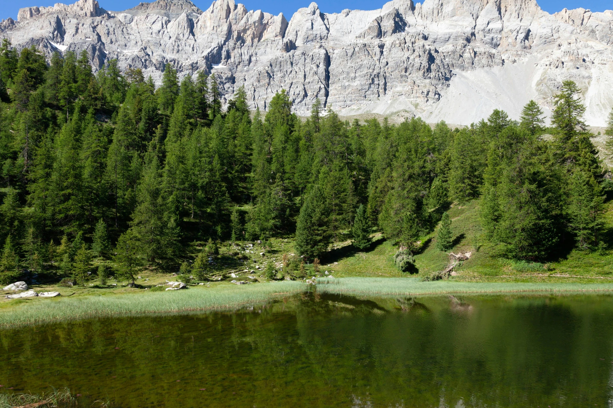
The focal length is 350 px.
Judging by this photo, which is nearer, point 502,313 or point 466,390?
point 466,390

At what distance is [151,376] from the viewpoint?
1642 centimetres

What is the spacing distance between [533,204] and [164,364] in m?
50.0

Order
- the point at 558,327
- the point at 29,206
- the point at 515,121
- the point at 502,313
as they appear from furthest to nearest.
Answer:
the point at 515,121 → the point at 29,206 → the point at 502,313 → the point at 558,327

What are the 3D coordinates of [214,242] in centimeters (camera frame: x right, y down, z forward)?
(-1684, 706, 6461)

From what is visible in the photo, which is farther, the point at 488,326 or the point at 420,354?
the point at 488,326

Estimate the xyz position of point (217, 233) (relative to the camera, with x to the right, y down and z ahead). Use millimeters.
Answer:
(-17192, 5889, 68357)

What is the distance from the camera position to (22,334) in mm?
23958

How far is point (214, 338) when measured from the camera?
2321 cm

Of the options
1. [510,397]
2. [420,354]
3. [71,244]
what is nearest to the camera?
[510,397]

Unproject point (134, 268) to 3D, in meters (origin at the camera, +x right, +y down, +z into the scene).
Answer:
(-23.98, 9.17, 49.71)

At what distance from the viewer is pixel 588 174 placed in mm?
54581

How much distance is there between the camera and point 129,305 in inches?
1244

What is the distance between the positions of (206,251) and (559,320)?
150ft

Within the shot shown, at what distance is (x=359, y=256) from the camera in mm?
60828

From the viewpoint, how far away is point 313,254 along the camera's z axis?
5846 centimetres

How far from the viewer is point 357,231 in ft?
202

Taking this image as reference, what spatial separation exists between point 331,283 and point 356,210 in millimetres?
24594

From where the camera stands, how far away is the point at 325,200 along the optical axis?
2554 inches

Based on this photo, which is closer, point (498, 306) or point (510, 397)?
point (510, 397)

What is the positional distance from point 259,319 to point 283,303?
783 cm

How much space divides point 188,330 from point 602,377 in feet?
79.4

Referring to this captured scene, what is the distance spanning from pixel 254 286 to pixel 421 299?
20.0 m
